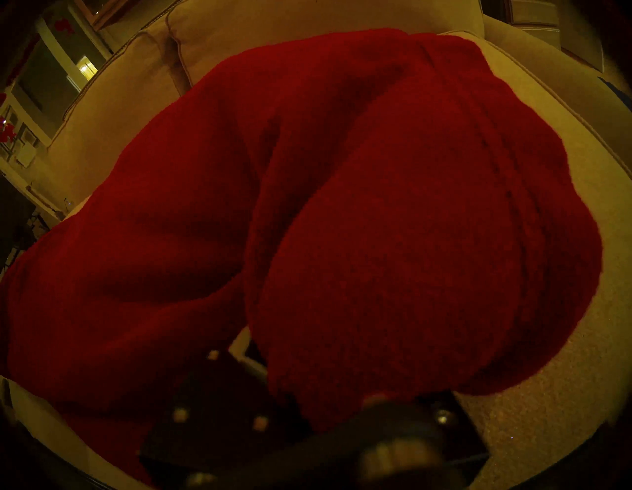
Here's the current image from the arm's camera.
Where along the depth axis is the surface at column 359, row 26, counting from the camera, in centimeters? about 35.3 centimeters
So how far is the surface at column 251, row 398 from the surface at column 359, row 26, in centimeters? about 51.3 centimeters
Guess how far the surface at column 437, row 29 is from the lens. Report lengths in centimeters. about 33.9 centimeters
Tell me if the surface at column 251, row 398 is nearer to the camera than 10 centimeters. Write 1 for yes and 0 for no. 1
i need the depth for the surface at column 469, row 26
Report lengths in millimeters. about 334 millimeters
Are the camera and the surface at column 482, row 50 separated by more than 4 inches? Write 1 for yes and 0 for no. 1
